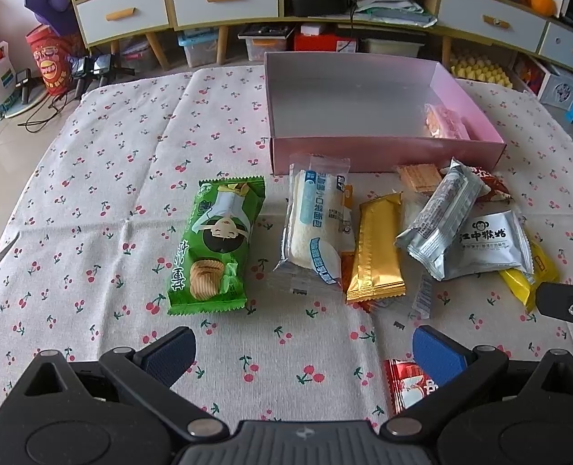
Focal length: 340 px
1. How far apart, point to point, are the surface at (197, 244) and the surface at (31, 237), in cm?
22.6 centimeters
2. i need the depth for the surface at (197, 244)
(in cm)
22.6 centimeters
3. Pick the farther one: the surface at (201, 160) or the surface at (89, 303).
The surface at (201, 160)
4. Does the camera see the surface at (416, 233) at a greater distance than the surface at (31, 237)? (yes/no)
No
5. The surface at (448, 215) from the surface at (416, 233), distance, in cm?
3.2 centimeters
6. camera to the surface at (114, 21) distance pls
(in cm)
93.9 centimeters
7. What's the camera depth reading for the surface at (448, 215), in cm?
23.0 centimeters
